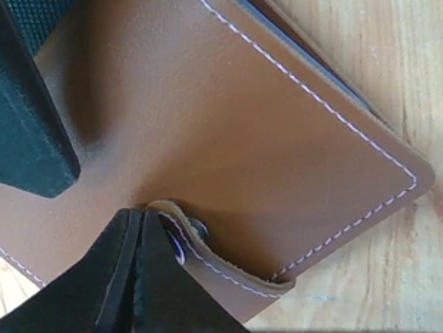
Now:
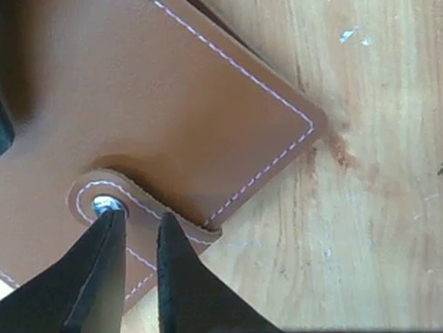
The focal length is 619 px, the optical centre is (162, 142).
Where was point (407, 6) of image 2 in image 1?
out of view
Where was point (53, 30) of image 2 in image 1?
[130, 61]
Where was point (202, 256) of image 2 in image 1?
[276, 305]
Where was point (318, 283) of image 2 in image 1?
out of view
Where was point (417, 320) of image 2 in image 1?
out of view
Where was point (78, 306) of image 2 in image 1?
on the gripper
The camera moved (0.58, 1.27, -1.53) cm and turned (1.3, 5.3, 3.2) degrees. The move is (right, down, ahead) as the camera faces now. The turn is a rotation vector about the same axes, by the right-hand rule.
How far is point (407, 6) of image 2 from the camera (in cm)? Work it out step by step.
Same point in image 1: out of view, so can't triangulate
Estimated depth ≈ 14.0 cm
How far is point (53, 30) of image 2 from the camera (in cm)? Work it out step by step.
Same point in image 1: (130, 61)
Lens distortion: small
With the camera's turn undone = (130, 61) rotated by (-1.3, -5.3, -3.2) degrees = (68, 78)
Disparity in y = 78 - 30 = 48 px
Pixels from centre = 78 - 142 = -64 px
Depth = (focal length · move down - pixels from centre · move ahead) / disparity = (619 · 1.27 - (-64) · (-1.53)) / 48 = (786.13 - 97.92) / 48 = 688.21 / 48 = 14.3 cm
